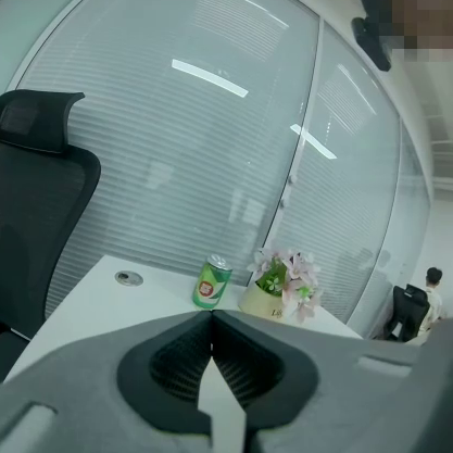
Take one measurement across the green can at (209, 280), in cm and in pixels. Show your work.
True size ~ 5.8 cm
Endpoints: (199, 276), (224, 288)
Size in pixels = sqrt((224 - 199)**2 + (288 - 276)**2) = 28 px
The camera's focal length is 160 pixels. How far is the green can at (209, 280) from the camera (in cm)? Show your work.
Distance from the camera = focal length * true size / size in pixels = 160 * 5.8 / 28 = 33.1 cm
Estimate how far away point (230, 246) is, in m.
0.575
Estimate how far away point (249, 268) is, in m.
0.380
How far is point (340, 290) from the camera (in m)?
0.868
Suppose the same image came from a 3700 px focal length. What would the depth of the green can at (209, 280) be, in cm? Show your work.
Distance from the camera = focal length * true size / size in pixels = 3700 * 5.8 / 28 = 766.4 cm
